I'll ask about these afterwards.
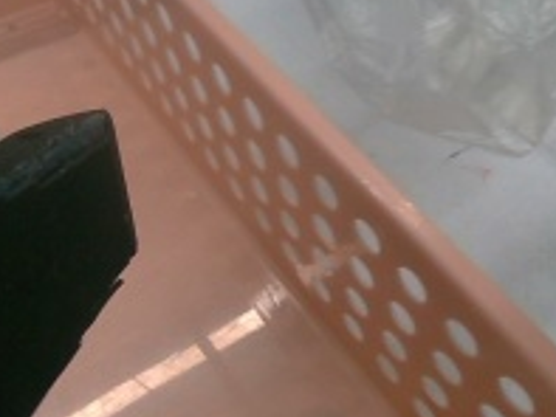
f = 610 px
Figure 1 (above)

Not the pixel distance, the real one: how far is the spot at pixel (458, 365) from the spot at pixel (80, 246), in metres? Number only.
0.083
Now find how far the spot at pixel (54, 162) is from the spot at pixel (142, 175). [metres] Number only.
0.158
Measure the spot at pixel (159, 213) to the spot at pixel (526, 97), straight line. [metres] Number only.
0.131
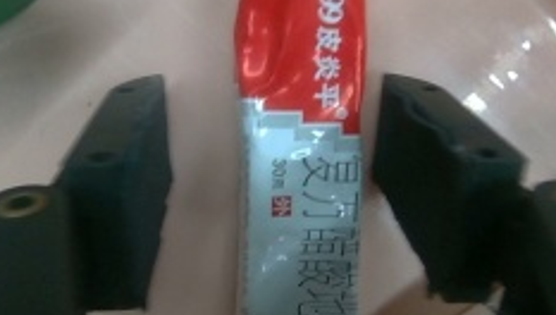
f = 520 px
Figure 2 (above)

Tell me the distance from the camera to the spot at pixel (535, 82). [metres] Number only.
0.110
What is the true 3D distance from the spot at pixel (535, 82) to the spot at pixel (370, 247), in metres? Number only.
0.048
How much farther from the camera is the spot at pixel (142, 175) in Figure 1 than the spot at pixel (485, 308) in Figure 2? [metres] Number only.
0.129
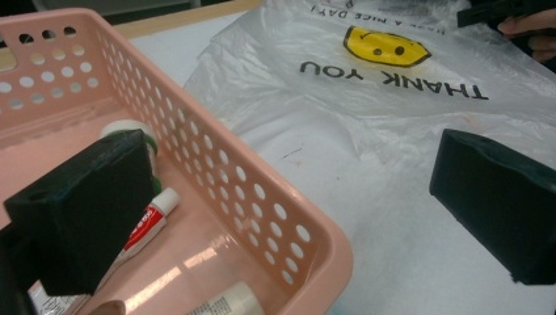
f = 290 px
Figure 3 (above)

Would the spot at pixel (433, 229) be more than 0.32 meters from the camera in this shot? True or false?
false
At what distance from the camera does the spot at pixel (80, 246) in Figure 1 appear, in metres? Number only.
0.079
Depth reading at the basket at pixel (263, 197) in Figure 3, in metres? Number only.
0.142
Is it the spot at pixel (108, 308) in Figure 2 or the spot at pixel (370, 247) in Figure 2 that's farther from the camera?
spot at pixel (370, 247) in Figure 2
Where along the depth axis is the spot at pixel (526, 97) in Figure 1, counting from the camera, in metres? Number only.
0.145
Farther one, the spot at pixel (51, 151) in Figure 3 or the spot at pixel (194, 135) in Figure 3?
spot at pixel (51, 151) in Figure 3
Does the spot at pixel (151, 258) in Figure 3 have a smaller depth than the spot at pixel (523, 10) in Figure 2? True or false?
false
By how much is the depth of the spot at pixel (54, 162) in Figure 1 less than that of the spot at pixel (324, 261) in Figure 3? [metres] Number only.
0.032
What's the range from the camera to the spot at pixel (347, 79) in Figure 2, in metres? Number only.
0.082
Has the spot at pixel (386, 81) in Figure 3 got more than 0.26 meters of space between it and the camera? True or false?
true
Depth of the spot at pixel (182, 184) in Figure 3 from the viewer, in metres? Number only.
0.221
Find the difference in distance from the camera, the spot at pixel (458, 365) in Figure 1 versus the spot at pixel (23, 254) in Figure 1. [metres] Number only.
0.057
